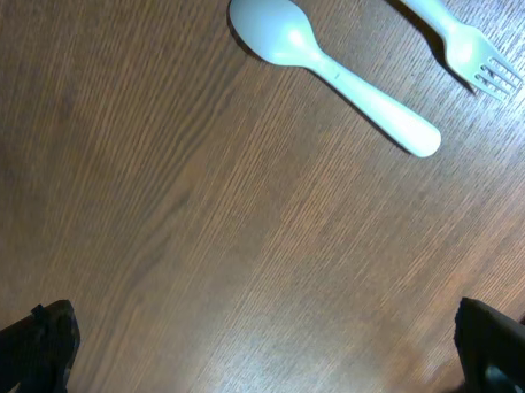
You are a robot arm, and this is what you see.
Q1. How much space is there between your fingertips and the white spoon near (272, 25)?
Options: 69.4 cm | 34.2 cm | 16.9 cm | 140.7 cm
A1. 16.9 cm

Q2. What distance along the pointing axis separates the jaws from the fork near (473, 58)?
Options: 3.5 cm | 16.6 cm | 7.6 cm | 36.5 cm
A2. 16.6 cm

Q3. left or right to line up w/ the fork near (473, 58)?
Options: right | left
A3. right

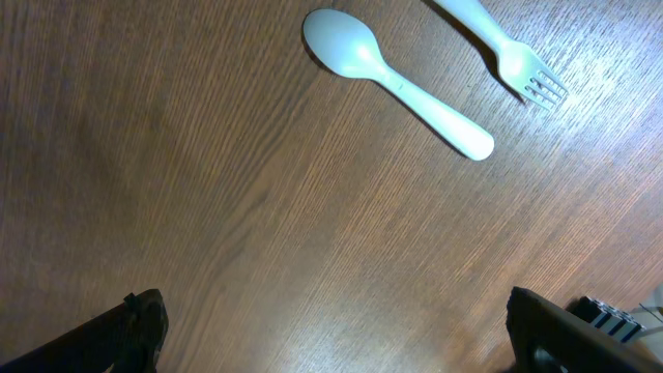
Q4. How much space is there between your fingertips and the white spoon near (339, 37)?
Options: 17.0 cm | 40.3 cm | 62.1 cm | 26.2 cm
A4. 17.0 cm

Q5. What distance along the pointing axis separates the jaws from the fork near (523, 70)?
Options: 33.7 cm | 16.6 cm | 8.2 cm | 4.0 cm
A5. 16.6 cm

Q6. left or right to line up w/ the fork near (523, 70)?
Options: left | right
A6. right

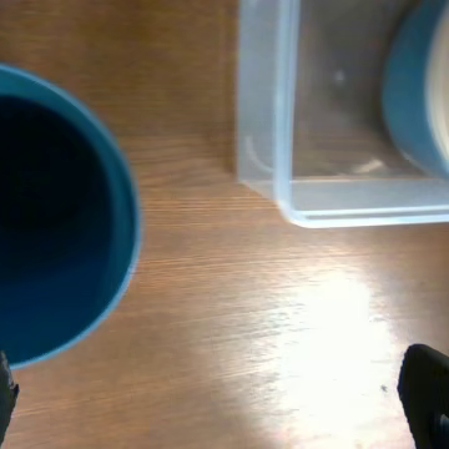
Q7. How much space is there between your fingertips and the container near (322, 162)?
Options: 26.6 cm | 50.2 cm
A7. 26.6 cm

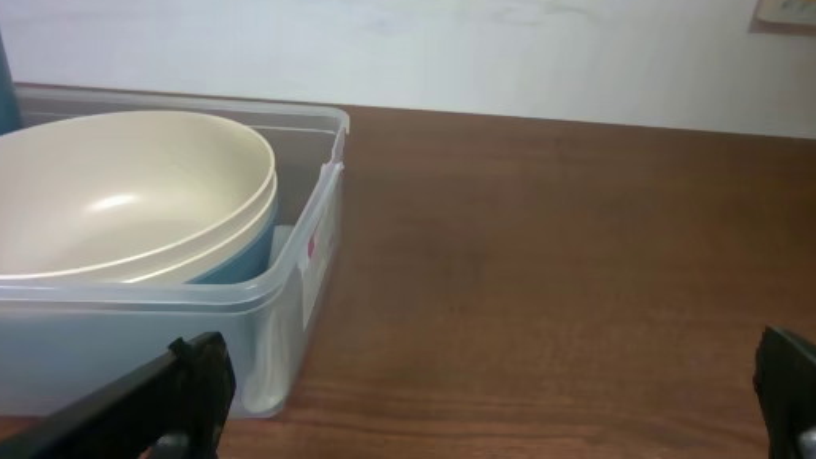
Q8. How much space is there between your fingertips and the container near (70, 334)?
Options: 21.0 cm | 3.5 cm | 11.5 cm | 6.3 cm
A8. 21.0 cm

